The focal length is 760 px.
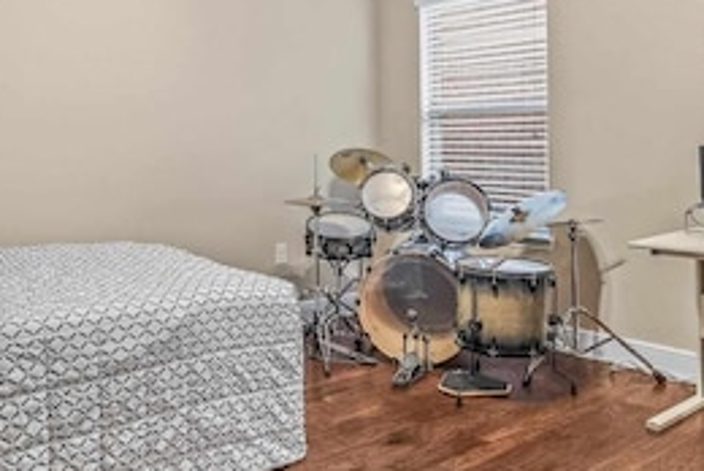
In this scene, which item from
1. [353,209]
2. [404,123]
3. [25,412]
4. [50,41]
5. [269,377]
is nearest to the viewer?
[25,412]

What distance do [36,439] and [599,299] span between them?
282cm

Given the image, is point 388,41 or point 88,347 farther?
point 388,41

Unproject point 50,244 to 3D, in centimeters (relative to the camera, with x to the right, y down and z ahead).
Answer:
(-140, 4, 340)

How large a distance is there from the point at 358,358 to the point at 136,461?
66.7 inches

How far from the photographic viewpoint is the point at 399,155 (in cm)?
482

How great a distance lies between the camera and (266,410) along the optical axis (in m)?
2.66

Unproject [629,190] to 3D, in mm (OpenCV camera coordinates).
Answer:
(1304, -244, 3834)

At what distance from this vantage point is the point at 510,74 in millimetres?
4234

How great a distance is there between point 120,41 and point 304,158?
1344 mm

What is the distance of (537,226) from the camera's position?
3.50 metres

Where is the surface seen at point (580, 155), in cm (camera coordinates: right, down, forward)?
(113, -43, 398)

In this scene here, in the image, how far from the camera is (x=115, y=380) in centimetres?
229

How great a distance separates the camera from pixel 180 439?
8.06ft

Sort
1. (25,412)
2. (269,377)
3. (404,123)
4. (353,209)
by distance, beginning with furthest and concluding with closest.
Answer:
(404,123) > (353,209) > (269,377) > (25,412)

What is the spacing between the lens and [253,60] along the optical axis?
164 inches

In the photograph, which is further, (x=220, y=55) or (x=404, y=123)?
(x=404, y=123)

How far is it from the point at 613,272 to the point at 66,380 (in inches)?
108

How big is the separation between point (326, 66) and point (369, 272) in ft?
4.92

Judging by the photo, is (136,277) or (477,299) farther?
(477,299)

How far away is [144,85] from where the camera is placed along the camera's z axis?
370 centimetres

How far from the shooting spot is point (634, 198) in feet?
12.5

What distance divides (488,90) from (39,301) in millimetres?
2871
